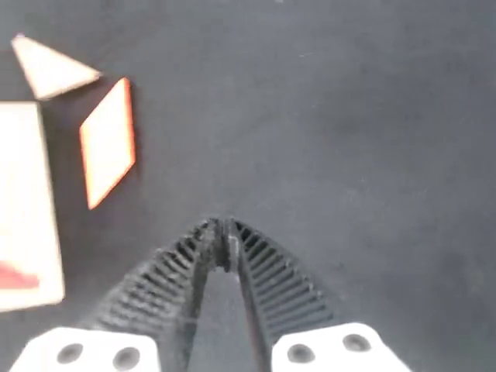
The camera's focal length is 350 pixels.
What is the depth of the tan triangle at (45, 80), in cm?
20.2
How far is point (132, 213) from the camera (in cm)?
21.4
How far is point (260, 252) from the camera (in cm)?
11.1
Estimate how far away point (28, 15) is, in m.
0.201
